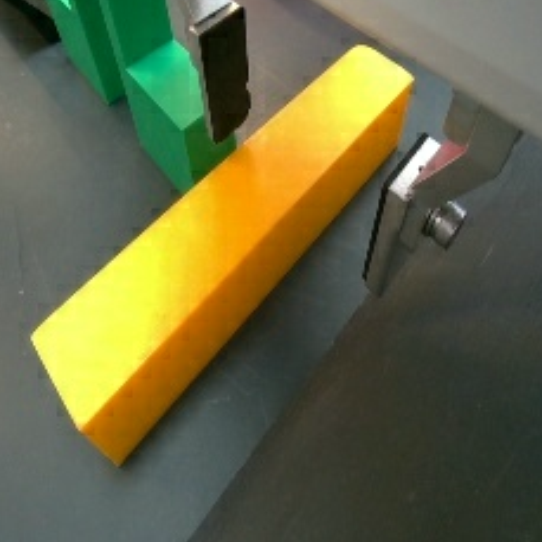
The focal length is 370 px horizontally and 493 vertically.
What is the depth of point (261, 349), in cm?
17.1
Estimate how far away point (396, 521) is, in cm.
8.7
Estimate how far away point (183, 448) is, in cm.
15.1
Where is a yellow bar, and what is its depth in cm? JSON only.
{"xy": [131, 339], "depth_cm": 13.3}
